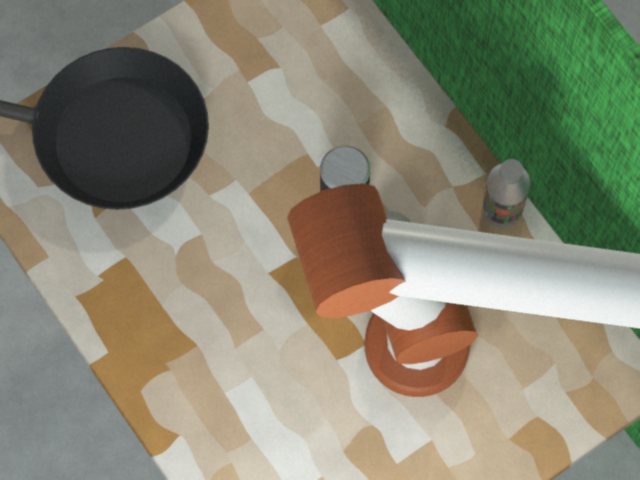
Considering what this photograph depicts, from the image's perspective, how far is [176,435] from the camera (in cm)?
258.1

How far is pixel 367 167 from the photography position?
101.49 inches

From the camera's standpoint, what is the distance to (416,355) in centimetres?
244.0

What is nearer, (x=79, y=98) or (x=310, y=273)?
(x=310, y=273)

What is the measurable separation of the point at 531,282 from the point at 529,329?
48.6cm

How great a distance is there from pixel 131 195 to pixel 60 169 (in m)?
0.10

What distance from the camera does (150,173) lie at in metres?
2.70

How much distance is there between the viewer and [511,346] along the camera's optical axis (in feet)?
8.60

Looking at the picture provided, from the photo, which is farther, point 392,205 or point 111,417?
point 111,417

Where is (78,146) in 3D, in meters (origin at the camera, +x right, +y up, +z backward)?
(-0.331, 0.128, -2.716)

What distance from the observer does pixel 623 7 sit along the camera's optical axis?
369.4 centimetres

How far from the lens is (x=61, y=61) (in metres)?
3.66

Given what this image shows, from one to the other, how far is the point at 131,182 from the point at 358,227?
0.64 meters

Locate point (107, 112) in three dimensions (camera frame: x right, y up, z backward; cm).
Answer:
(-29.3, 17.6, -273.4)

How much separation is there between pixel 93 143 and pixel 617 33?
2.412 ft

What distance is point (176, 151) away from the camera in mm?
2714

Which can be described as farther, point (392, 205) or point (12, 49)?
point (12, 49)
